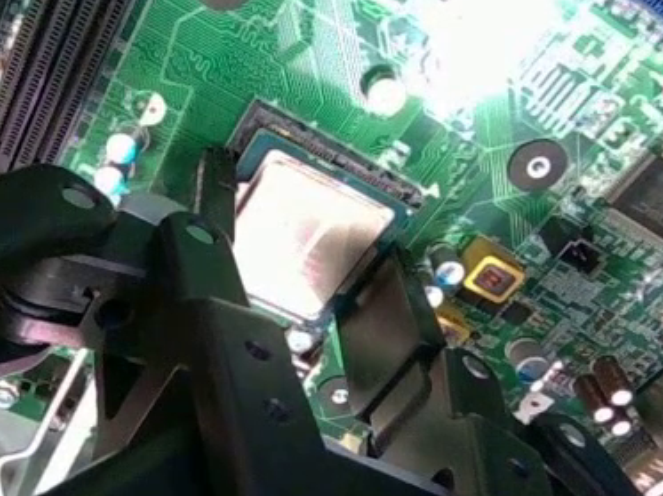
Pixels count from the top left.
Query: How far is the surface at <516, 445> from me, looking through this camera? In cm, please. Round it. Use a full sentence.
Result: Seen from the camera, the surface at <516, 445> lies at a depth of 10 centimeters.
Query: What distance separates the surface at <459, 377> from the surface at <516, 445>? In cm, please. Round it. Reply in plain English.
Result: Straight-line distance, the surface at <459, 377> to the surface at <516, 445>: 2 centimeters.
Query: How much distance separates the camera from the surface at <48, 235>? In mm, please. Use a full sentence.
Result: The camera is separated from the surface at <48, 235> by 93 millimeters.
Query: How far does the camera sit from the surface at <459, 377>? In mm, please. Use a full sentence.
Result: Measured from the camera, the surface at <459, 377> is 120 millimeters away.
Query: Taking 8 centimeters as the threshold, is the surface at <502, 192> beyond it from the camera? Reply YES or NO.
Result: YES.
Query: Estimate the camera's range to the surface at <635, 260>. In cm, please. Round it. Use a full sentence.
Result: The surface at <635, 260> sits 17 centimeters from the camera.
